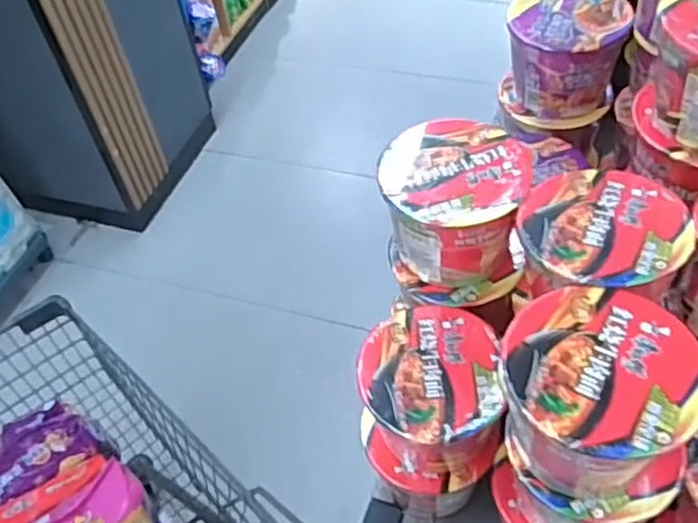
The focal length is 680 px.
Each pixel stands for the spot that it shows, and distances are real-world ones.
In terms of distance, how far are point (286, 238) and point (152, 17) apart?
32.81 inches

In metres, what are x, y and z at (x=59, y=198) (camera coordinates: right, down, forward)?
(-0.898, -0.194, 2.126)

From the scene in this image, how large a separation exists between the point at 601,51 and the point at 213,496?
3.076ft

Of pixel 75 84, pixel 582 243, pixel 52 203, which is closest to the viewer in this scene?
pixel 582 243

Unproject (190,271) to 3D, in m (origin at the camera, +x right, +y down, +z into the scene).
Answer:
(-0.539, 0.034, 2.324)

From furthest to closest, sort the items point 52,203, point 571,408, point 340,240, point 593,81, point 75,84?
1. point 340,240
2. point 52,203
3. point 75,84
4. point 593,81
5. point 571,408

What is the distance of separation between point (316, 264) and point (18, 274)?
947 millimetres

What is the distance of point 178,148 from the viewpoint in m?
2.29

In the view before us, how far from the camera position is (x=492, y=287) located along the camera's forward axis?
25.42 inches

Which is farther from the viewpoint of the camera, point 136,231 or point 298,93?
point 298,93

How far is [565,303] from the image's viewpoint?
19.70 inches

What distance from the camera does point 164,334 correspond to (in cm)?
181.2

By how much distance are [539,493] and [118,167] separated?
178.6 centimetres

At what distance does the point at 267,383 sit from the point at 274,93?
1241mm

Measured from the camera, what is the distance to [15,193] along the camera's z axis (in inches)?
80.40

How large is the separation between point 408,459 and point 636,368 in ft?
0.85

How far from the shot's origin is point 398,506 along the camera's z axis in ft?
2.37

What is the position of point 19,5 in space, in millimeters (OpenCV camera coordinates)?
(-772, -600, 1609)

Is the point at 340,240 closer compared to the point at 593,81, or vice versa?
the point at 593,81

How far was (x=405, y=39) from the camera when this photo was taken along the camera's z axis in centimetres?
277.7

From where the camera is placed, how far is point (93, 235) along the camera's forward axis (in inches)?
89.37

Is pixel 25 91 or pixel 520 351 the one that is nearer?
pixel 520 351

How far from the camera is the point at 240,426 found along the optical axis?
178.6 centimetres
